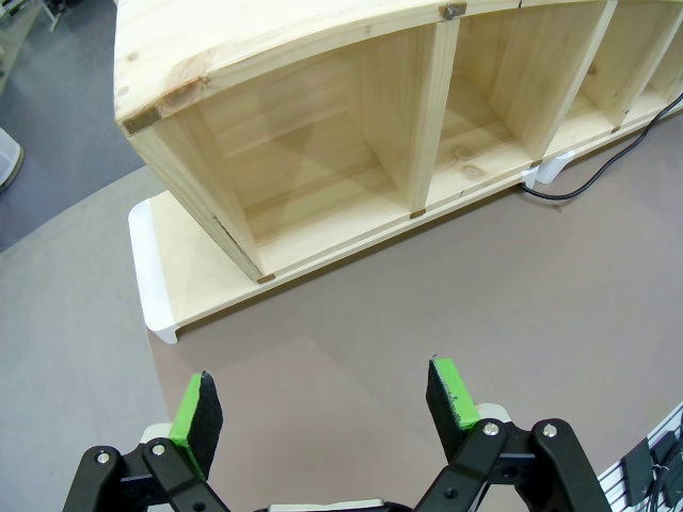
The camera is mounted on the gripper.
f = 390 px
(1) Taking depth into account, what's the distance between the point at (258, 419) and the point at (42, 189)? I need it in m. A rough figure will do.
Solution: ~1.75 m
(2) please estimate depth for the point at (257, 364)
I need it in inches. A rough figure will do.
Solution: The point at (257, 364) sits about 18 in away.
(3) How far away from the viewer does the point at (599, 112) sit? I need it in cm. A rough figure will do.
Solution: About 48 cm.
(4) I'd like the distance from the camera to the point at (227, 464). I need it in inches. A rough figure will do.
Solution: The point at (227, 464) sits about 17 in away.
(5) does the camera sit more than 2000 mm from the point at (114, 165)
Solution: No.
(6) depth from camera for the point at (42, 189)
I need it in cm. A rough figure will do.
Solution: Roughly 144 cm from the viewpoint.
